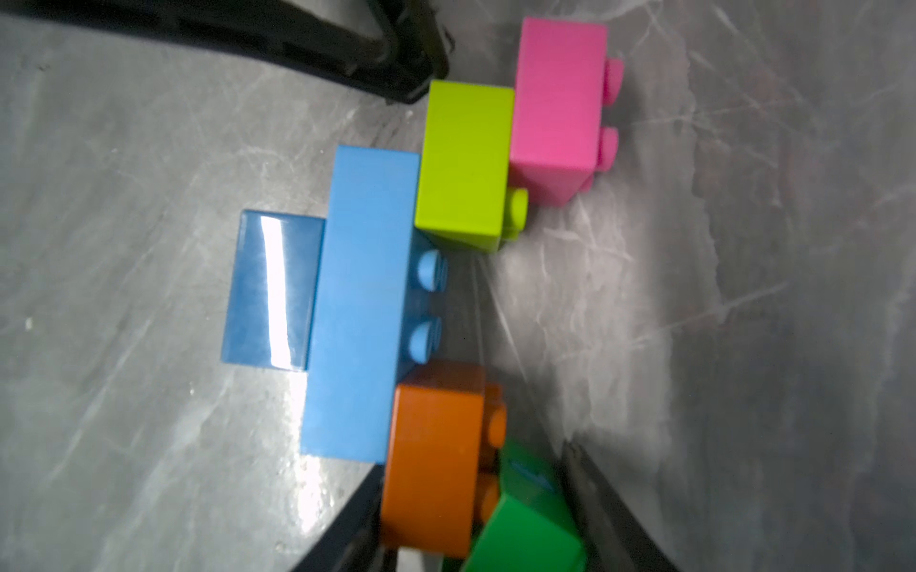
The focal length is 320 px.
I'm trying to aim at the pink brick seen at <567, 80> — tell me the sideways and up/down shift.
20 mm to the right, 93 mm up.
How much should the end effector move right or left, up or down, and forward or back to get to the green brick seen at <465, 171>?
2 mm to the left, 76 mm up, 12 mm forward.
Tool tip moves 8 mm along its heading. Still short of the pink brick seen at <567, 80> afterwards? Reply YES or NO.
YES.
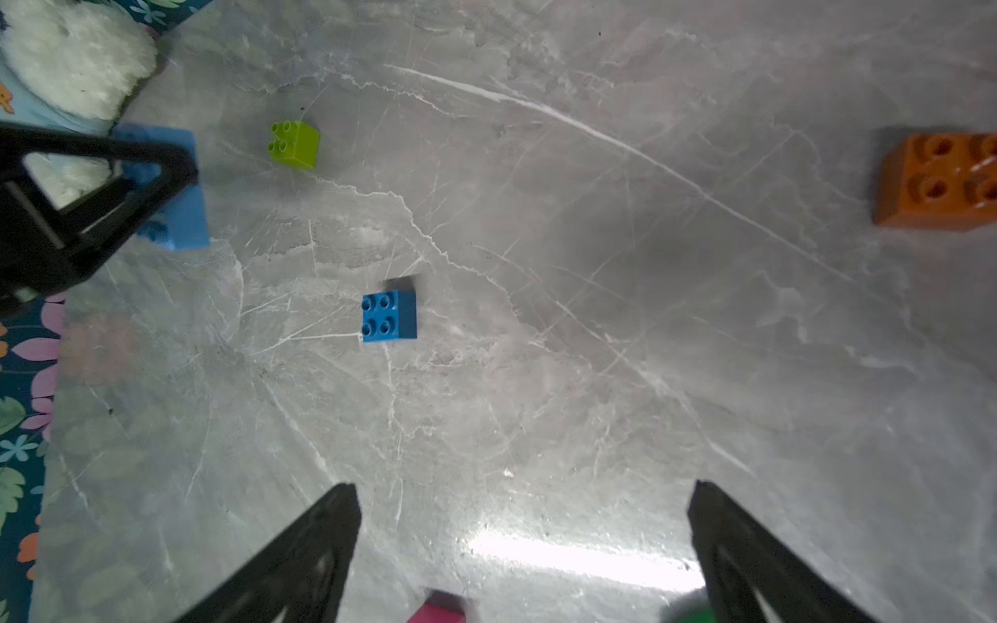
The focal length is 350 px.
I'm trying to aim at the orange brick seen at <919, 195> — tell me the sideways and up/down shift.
162 mm to the right, 61 mm up.
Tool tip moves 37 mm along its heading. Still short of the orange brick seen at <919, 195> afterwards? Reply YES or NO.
YES.
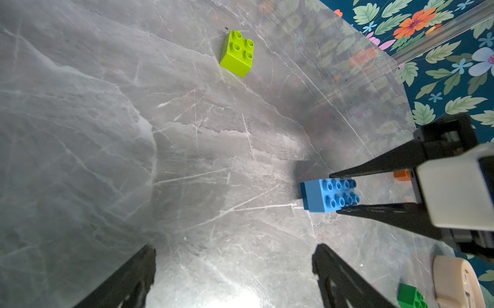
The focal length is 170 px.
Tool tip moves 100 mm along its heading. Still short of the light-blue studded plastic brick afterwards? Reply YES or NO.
NO.
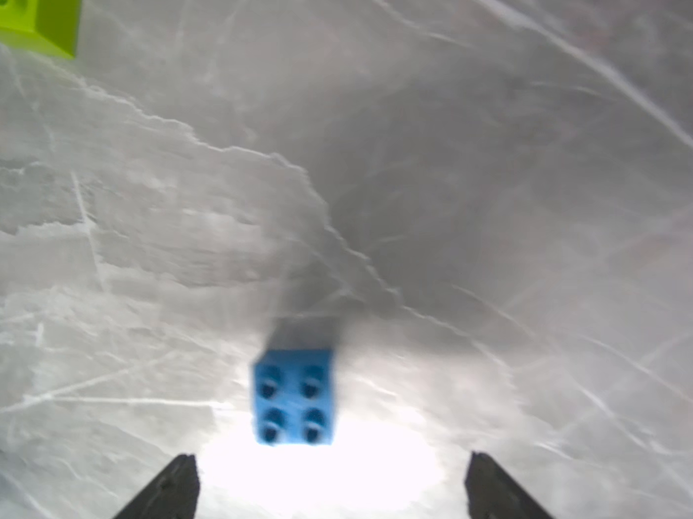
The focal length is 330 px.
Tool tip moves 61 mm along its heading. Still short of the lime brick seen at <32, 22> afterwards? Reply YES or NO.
YES.
